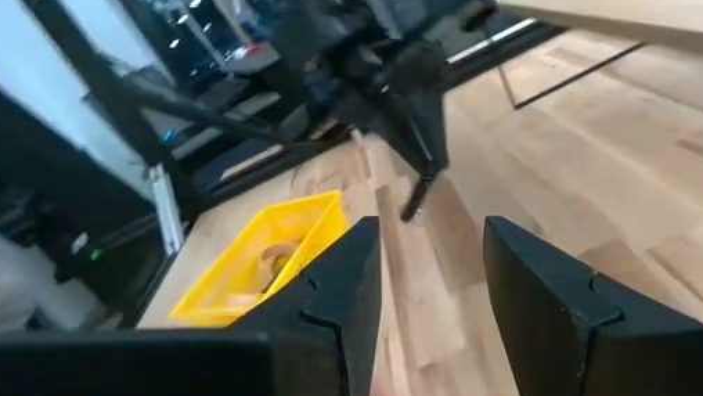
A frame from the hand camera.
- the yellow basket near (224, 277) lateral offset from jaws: 7.1 inches to the left
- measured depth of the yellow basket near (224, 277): 17.1 inches
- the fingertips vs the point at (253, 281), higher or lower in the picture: higher
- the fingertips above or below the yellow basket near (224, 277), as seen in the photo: above
